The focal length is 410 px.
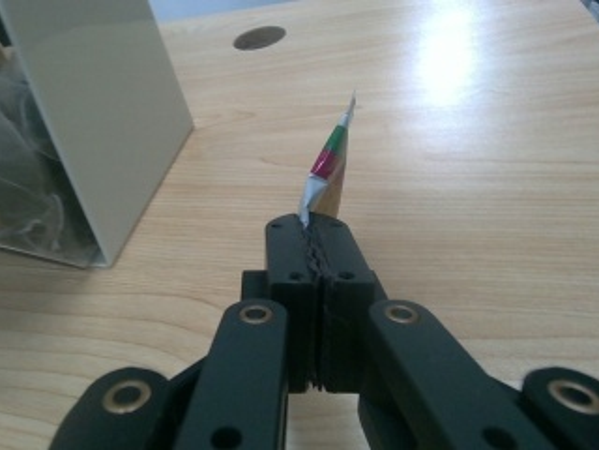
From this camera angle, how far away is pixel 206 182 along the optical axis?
235 mm

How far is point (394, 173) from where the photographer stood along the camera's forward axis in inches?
8.51

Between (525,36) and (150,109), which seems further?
(525,36)

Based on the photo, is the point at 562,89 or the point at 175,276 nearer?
the point at 175,276

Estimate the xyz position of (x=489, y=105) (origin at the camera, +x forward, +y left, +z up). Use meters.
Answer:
(0.244, -0.109, 0.069)

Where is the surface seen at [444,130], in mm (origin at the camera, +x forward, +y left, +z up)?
(235, -81, 53)

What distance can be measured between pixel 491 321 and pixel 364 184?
0.293 ft

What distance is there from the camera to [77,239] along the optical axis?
187 millimetres

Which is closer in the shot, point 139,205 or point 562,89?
point 139,205

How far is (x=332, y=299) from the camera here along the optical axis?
78 millimetres

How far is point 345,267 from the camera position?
86mm

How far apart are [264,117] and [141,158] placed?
0.092 meters

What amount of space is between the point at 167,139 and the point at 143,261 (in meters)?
0.086

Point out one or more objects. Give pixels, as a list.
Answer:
- small sachet (326,173)

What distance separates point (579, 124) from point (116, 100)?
23.9 cm

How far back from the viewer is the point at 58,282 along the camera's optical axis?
0.198 meters

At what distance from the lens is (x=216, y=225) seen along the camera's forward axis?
8.21 inches

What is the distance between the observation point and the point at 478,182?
203 millimetres
